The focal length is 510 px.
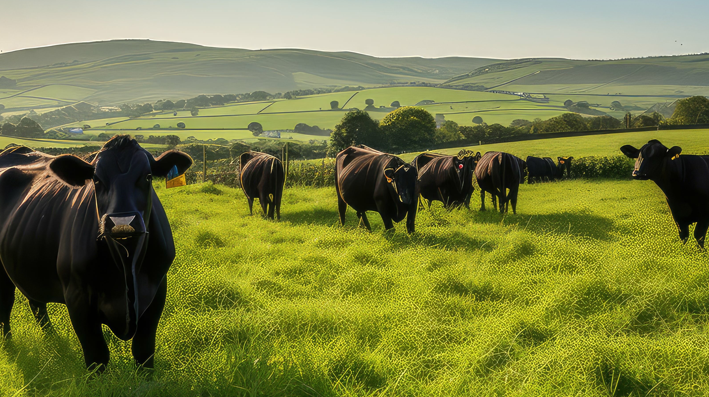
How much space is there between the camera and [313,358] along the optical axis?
436 cm

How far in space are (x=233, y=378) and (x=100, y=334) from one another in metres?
1.21

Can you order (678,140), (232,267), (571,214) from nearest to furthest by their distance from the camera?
(232,267) → (571,214) → (678,140)

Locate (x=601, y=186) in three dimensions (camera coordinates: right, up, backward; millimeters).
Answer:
(9933, 648, -23649)

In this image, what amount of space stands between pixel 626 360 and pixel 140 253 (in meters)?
4.16

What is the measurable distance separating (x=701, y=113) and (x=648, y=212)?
2173 inches

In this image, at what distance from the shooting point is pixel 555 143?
40.0 meters

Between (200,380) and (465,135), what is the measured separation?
5737 cm

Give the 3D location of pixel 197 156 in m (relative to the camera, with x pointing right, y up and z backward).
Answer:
(-12.85, 3.34, -39.54)

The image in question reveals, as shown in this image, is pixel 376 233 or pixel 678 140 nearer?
pixel 376 233

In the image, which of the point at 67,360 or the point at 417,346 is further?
the point at 417,346

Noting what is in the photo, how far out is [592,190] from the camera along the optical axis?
70.5 feet

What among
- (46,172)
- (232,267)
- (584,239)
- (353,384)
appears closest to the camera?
(353,384)

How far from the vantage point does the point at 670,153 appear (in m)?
10.3

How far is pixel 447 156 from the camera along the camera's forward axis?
17.9m

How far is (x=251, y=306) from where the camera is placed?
6273 millimetres

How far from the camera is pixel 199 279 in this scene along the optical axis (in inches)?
268

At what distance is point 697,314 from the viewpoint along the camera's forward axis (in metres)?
6.79

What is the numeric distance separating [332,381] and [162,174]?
214cm

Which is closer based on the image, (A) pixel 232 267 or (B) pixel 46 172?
(B) pixel 46 172

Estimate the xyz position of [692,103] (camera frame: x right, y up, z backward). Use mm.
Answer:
(35476, 10656, -62081)

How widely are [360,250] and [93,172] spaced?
6468mm

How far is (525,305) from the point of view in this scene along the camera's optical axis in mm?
6988
